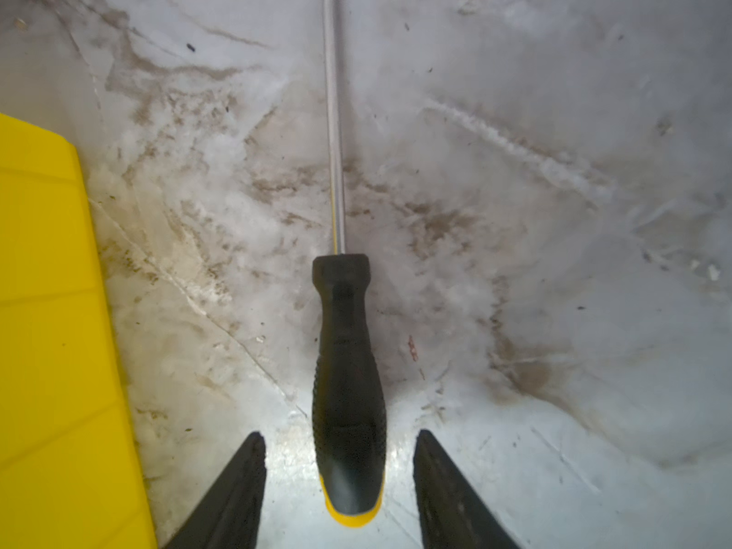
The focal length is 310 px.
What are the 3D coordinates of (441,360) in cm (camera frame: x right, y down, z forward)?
(2.8, 3.0, 11.9)

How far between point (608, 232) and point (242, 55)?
0.15 meters

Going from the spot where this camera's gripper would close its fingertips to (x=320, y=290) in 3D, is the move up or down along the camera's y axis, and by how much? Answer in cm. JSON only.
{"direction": "up", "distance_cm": 4.4}

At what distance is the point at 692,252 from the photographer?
0.11 meters

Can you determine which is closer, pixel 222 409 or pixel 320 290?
pixel 320 290

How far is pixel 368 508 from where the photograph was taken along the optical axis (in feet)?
0.34

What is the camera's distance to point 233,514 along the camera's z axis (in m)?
0.07

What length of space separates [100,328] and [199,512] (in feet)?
0.34

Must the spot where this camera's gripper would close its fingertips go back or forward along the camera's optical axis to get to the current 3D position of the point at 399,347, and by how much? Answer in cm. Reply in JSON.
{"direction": "forward", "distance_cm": 2.6}

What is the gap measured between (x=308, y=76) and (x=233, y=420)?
13.5 cm

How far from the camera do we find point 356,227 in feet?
0.39

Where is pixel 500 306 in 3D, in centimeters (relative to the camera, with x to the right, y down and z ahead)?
(4.8, 1.1, 11.6)

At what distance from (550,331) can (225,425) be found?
0.13m

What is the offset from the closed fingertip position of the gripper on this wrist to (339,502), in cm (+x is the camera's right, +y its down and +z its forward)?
(0.0, 2.0, 0.7)

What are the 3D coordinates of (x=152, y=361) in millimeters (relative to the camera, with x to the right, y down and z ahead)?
(-96, 36, 130)

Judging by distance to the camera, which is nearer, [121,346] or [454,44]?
[454,44]

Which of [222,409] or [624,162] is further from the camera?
[222,409]

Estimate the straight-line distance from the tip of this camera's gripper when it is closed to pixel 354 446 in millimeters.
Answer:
8

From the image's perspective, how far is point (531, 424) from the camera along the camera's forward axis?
0.12 meters

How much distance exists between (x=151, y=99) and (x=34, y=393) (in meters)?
0.11

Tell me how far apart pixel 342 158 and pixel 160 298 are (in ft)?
0.32

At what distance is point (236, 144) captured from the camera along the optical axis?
11.9cm

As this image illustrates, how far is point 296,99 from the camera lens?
0.12 metres

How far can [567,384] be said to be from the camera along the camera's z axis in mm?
116

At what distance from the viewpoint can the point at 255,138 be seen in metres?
0.12
